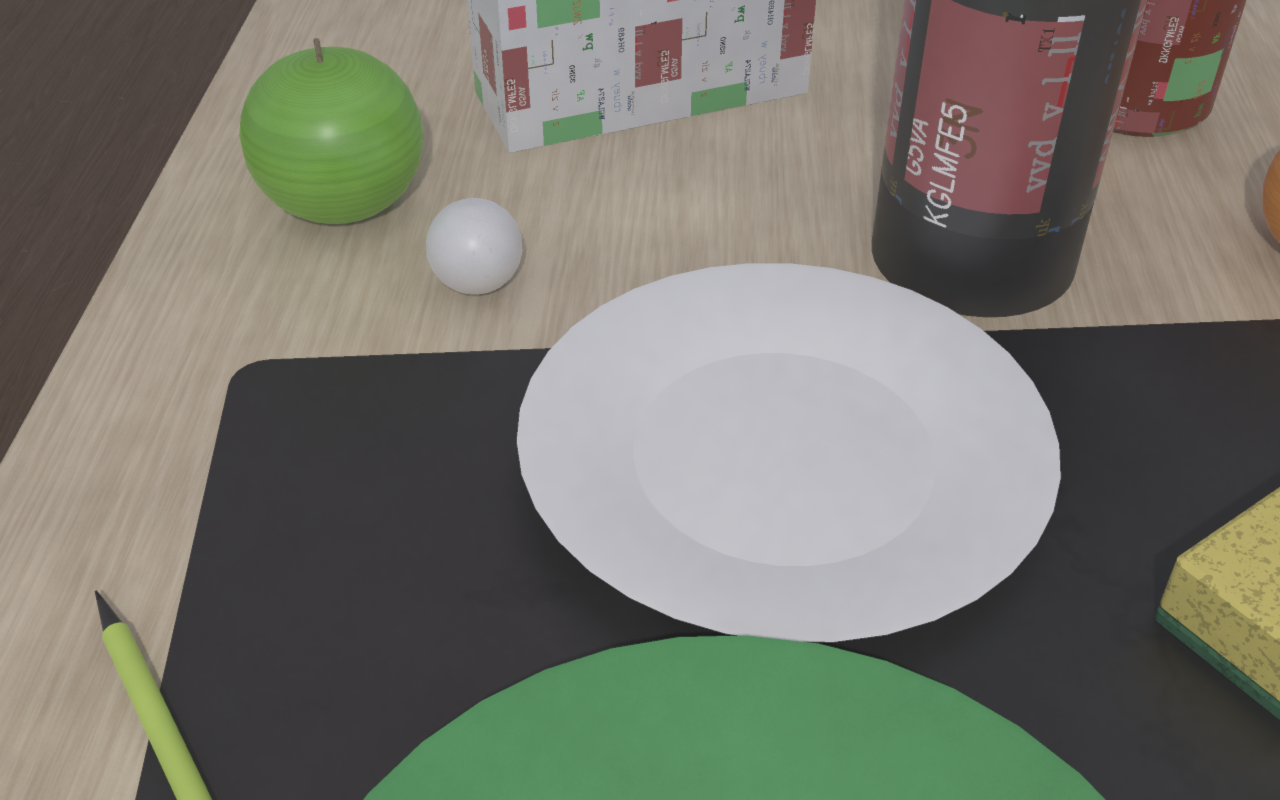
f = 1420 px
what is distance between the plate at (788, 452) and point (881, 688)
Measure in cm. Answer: 12.0
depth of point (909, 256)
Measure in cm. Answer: 58.6
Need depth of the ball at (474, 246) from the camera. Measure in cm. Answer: 57.0
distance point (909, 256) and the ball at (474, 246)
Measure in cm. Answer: 17.8
